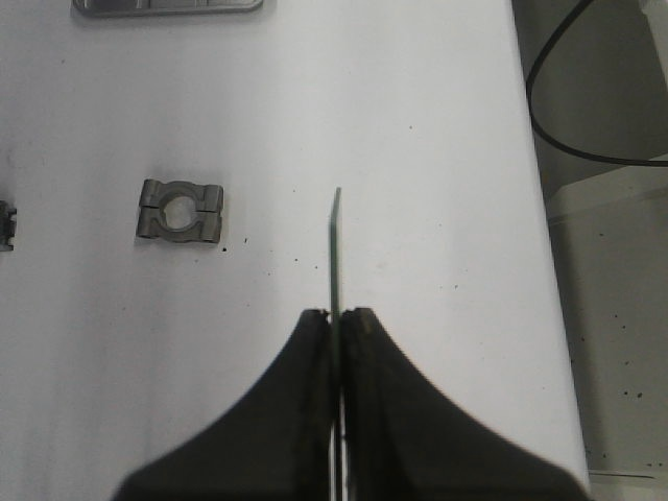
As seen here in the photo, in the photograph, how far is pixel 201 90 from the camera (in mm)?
366

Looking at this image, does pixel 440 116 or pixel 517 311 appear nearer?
pixel 517 311

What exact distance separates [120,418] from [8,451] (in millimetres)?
68

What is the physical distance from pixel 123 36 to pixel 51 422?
267mm

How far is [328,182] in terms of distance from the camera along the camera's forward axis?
34.5 cm

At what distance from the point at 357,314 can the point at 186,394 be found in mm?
240

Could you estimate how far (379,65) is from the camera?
14.44 inches

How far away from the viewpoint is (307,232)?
33.6 cm

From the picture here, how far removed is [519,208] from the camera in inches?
13.19

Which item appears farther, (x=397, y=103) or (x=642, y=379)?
(x=642, y=379)

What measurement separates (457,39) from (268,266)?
0.692ft

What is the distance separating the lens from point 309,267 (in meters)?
0.33

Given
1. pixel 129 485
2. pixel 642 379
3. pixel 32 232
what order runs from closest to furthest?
pixel 129 485
pixel 32 232
pixel 642 379

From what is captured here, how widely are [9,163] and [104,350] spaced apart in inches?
5.86

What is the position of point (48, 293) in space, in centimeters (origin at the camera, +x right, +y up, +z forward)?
(-18.3, -4.3, 33.0)

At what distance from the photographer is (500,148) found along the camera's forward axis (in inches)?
13.64

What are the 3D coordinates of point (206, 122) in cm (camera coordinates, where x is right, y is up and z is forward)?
(-9.0, 7.3, 35.9)

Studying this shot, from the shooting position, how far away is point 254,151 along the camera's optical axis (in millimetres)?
352

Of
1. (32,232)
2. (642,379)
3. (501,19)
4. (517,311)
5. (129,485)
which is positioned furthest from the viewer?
(642,379)

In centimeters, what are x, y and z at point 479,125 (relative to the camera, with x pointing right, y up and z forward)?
(9.9, 7.0, 35.2)

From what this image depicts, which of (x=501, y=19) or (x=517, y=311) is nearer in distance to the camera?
(x=517, y=311)

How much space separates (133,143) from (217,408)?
187 mm

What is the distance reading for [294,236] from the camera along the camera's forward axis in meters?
0.34
